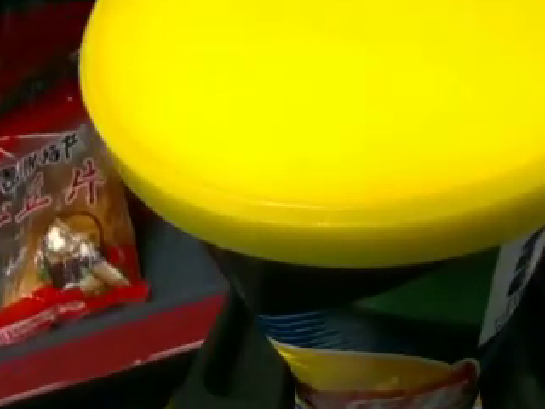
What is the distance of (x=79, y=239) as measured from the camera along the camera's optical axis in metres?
0.547

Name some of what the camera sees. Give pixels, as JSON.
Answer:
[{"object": "yellow-lidded can", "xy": [373, 87]}]

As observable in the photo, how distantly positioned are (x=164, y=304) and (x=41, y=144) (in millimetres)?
237

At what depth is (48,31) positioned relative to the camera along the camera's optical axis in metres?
0.661

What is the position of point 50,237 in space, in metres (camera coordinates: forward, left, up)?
(0.562, 0.211, -0.034)

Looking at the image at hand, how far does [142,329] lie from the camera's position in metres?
0.506

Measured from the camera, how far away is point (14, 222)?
59.9 cm

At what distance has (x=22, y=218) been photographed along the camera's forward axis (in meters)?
0.591

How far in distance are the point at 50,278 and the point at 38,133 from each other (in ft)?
0.529

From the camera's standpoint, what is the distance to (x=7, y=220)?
612mm

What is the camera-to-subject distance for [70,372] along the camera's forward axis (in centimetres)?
52.9

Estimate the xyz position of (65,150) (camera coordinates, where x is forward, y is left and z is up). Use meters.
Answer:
(0.601, 0.208, 0.053)

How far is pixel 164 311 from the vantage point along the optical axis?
49.8cm
